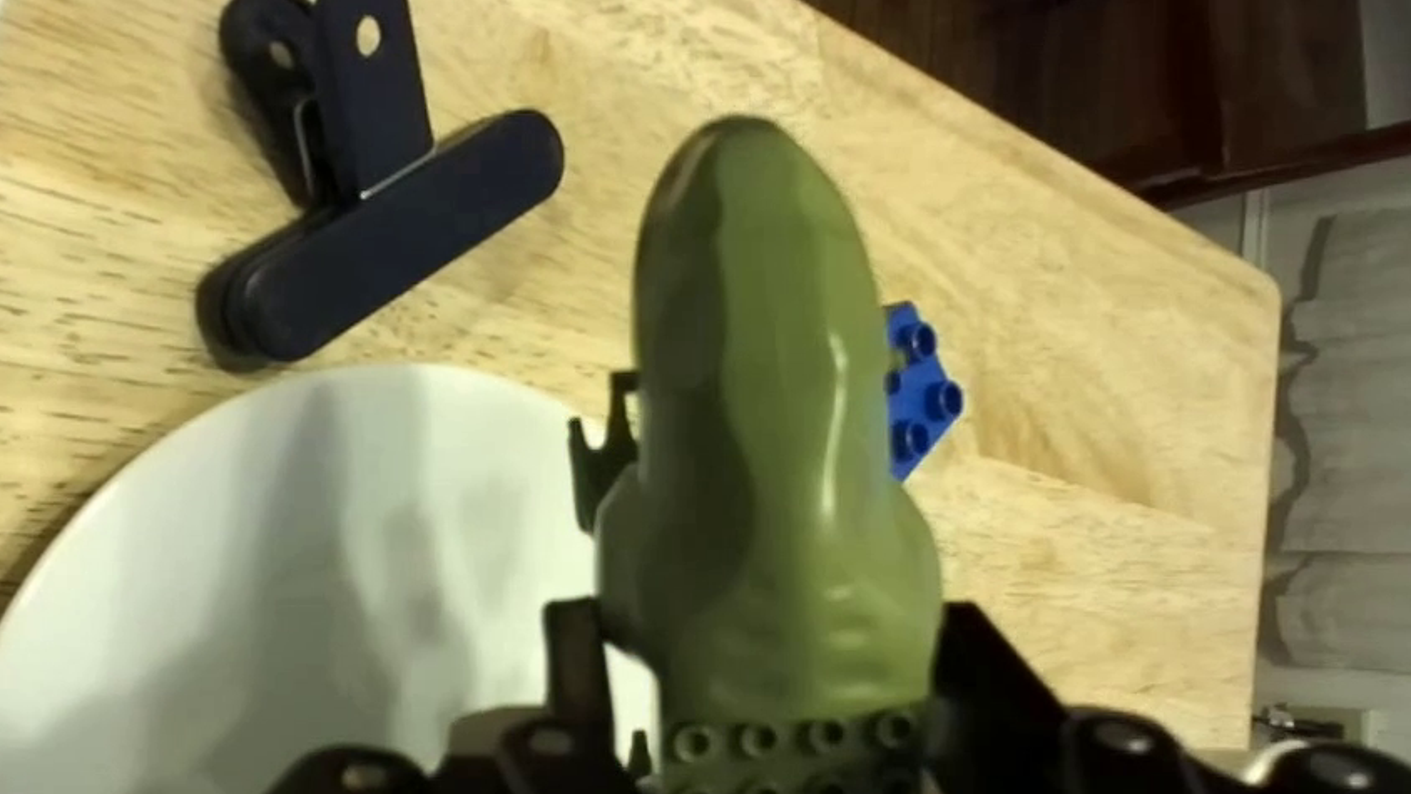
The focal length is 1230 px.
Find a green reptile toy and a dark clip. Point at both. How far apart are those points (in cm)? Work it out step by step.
Green reptile toy: at (768, 422), depth ≈ 13.8 cm
Dark clip: at (385, 238), depth ≈ 22.8 cm
Difference across the image ≈ 6.9 cm
Depth difference = 22.8 - 13.8 = 9.0 cm
Distance = √(difference across the image² + depth difference²) = √(6.9² + 9.0²) = 11.3 cm
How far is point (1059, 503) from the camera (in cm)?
37.9
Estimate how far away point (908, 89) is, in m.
0.339
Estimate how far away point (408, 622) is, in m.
0.241
